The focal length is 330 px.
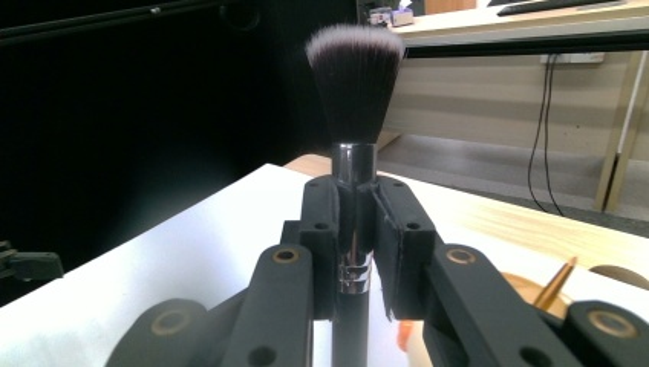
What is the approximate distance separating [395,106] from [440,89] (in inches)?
9.81

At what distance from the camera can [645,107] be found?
1070mm

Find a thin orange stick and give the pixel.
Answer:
(557,283)

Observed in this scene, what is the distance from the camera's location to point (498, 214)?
0.432 metres

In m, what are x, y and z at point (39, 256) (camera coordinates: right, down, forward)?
(-0.251, 0.065, 0.291)

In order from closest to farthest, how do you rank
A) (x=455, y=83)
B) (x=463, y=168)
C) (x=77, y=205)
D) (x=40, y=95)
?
1. (x=40, y=95)
2. (x=77, y=205)
3. (x=455, y=83)
4. (x=463, y=168)

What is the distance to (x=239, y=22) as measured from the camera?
3.947 ft

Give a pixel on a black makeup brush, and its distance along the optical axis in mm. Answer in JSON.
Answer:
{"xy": [354, 92], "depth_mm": 79}

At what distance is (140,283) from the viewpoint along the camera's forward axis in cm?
41.9

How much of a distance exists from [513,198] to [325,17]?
3.608 ft

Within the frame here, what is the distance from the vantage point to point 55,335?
1.214 ft

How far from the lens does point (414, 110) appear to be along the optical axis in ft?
5.253

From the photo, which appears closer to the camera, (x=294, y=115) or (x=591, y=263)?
(x=591, y=263)

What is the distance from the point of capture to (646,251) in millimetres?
341

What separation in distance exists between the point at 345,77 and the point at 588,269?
386 millimetres

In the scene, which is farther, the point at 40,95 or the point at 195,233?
the point at 40,95

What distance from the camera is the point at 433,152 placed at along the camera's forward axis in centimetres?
196.7

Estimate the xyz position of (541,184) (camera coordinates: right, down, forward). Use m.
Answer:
(0.939, 0.008, 1.429)

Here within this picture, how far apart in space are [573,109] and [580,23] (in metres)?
0.396
